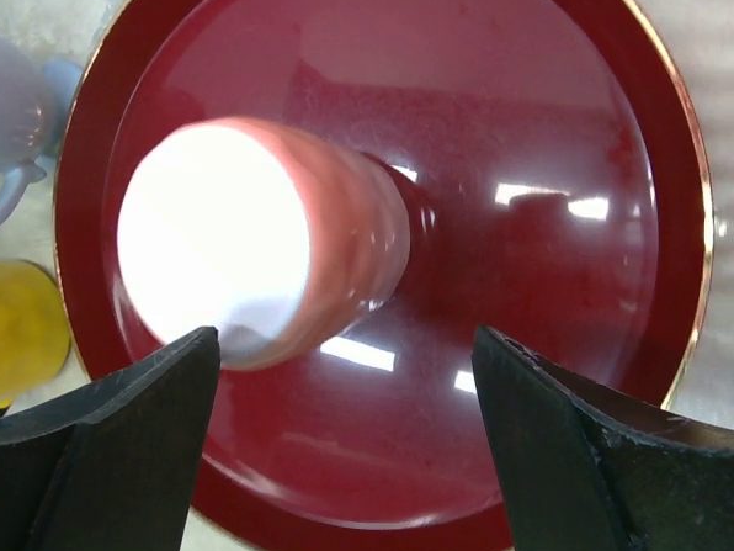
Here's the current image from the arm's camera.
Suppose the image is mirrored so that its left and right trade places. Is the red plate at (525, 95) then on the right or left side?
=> left
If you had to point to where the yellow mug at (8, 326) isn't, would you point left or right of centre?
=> right
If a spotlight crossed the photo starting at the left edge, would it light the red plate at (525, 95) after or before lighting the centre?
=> after
